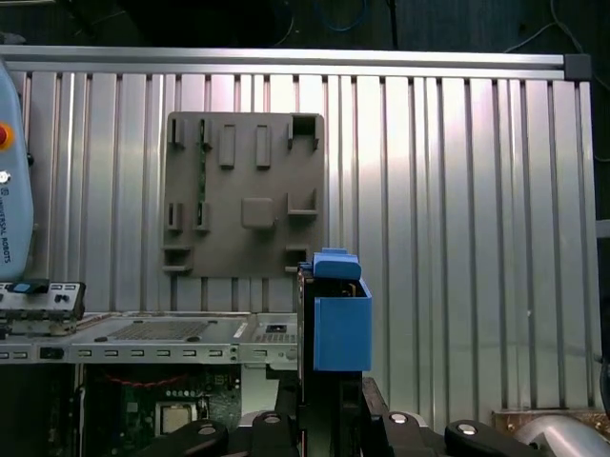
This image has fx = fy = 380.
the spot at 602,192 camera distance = 133.1 cm
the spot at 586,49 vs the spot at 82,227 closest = the spot at 82,227
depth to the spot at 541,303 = 50.5 cm
